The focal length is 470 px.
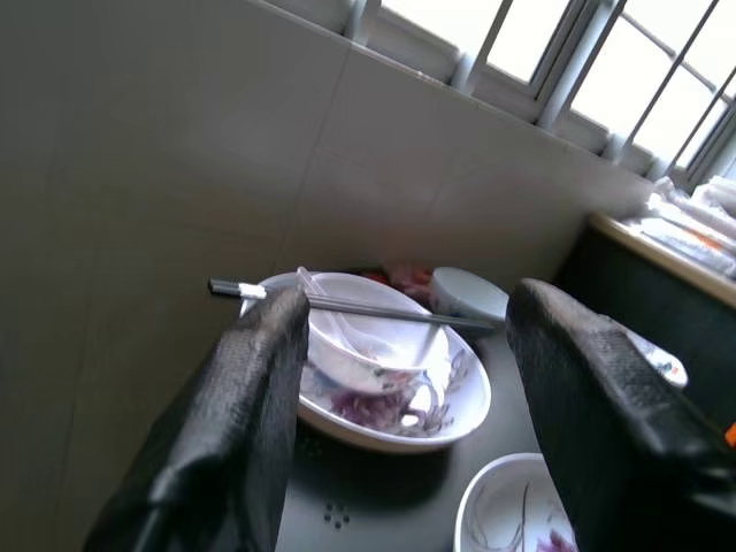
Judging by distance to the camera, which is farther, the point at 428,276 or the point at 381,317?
the point at 428,276

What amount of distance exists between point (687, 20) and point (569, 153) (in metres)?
0.35

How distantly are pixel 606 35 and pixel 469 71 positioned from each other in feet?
0.78

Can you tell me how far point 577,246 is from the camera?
2.612 ft

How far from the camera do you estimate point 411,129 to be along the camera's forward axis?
527 mm

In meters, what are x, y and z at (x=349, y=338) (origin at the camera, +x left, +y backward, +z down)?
(0.017, -0.375, 0.054)

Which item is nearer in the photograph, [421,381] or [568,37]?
[421,381]

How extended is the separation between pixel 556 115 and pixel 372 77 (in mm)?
360

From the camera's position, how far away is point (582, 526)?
0.228 ft

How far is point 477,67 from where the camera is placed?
58.9 cm

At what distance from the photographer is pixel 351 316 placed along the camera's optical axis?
0.38 meters

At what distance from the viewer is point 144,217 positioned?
1.464 feet

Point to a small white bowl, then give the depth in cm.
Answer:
(345, 362), 31.7 cm

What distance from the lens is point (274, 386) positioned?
0.07m

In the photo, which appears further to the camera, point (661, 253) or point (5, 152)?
point (661, 253)

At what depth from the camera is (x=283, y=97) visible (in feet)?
1.46

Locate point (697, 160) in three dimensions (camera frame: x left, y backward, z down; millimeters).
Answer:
(-694, -976, -236)

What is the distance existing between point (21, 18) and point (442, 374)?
1.382 ft
